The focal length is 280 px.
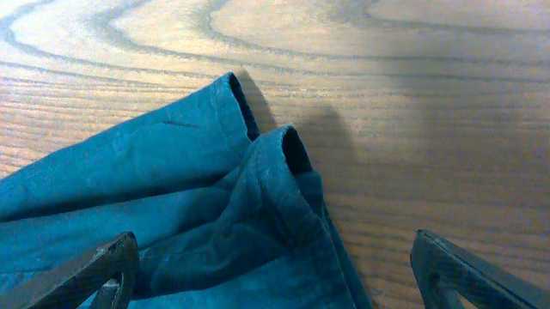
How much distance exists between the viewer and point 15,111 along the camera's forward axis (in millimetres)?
217

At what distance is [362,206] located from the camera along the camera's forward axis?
141mm

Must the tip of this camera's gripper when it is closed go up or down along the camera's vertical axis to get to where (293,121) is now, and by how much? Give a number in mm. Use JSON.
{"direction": "up", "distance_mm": 53}

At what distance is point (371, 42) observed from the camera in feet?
0.552

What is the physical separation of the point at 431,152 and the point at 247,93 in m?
0.110

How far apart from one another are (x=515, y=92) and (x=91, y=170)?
0.805 ft

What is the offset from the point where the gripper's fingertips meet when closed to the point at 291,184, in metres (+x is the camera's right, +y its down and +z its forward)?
(0.009, -0.021, 0.030)

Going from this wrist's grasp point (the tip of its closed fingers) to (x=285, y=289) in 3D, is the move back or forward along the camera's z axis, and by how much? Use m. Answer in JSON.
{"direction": "forward", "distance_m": 0.038}

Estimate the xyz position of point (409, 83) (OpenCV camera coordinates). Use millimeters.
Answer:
(77, -39, 155)

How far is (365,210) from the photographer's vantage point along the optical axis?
0.460 feet

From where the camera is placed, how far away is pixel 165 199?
6.32 inches

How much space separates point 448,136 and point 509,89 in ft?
0.132

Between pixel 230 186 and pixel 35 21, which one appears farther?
pixel 35 21

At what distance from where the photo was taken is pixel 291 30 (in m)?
0.184

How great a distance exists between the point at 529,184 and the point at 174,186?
0.182 meters

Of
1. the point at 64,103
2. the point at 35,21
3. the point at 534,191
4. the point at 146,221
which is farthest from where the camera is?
the point at 35,21

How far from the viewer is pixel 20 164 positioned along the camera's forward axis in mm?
199

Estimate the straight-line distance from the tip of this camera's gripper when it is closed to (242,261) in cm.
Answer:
4.8

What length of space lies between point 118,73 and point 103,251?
0.168 metres

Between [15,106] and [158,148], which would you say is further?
[15,106]

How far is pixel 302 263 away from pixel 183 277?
63 millimetres

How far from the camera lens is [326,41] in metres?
0.176

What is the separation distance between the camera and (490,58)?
0.491 feet

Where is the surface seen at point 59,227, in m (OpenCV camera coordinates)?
(-0.130, 0.045, 0.168)

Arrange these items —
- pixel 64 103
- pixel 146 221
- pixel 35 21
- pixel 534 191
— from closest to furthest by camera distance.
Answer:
pixel 534 191 → pixel 146 221 → pixel 64 103 → pixel 35 21

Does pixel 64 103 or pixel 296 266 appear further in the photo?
pixel 64 103

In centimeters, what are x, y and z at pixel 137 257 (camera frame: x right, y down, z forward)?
(-4.8, 3.7, 9.9)
